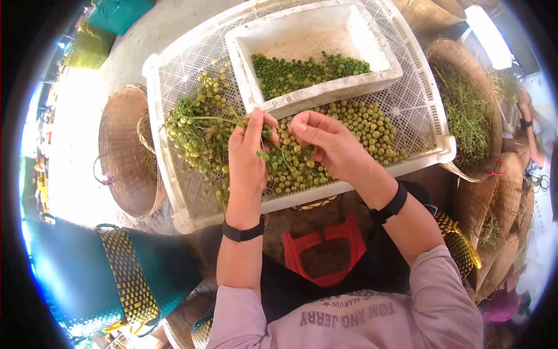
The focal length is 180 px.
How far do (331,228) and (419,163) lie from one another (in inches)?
20.97

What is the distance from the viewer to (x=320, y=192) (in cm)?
38.3

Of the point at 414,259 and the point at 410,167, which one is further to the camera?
the point at 410,167

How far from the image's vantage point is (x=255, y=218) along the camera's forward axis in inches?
10.67

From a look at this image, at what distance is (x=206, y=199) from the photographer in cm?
46.5

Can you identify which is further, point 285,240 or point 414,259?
point 285,240

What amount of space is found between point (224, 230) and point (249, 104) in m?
0.22

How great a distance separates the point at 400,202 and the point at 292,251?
652 mm

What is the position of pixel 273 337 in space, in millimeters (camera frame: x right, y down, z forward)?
(-28, 226, 185)

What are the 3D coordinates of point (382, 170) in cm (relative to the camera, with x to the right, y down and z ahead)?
(13.1, -1.6, 24.0)

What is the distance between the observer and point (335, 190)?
377 millimetres

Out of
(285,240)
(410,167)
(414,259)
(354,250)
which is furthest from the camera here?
(285,240)

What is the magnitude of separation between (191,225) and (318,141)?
42.0 cm

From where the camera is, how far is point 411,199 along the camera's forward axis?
24.5cm

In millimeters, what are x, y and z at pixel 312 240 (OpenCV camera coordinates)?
(92, 283, 832)

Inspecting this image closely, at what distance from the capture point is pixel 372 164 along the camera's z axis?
0.23 m

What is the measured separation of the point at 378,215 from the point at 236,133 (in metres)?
0.26

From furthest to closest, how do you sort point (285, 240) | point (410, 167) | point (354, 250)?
1. point (285, 240)
2. point (354, 250)
3. point (410, 167)

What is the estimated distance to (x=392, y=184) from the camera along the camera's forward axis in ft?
0.80

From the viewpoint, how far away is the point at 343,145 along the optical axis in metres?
0.23

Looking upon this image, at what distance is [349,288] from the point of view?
466 mm

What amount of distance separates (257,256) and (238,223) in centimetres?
9.6
